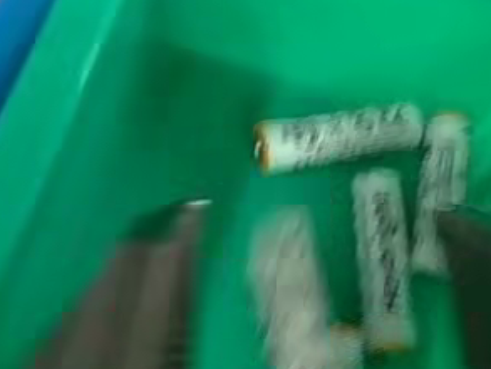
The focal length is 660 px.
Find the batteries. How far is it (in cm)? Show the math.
Location: (337, 136)
Opposite edges: (337, 111), (343, 159)
Size in the image = √((343 − 337)² + (159 − 111)²) = 48 px
Real size ≈ 1.4 cm
Distance from the camera = focal length × real size ÷ size in the image = 660 × 1.4 ÷ 48 = 19.2 cm
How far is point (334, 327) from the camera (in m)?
0.174
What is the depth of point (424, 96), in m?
0.194
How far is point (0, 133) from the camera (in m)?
0.102
